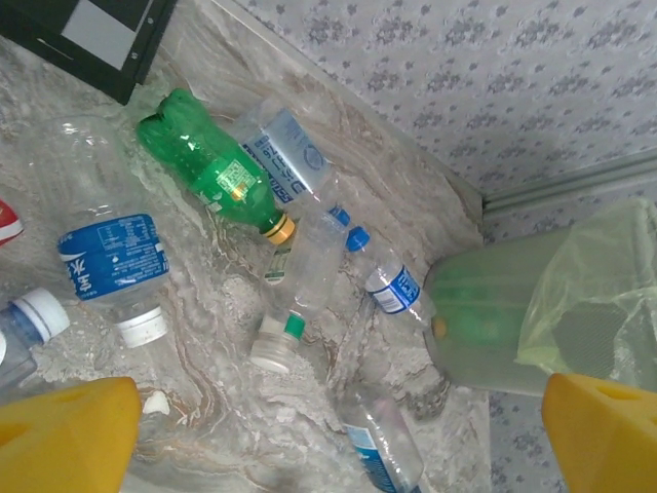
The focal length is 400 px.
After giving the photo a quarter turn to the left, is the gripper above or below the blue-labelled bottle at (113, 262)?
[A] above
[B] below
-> [A]
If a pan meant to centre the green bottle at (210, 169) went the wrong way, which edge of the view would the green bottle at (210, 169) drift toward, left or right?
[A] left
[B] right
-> [A]
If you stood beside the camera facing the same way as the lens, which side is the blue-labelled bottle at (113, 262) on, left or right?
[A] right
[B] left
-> [B]
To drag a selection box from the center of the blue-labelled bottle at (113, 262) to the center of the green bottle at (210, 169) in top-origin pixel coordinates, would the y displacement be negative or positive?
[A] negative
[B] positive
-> [A]
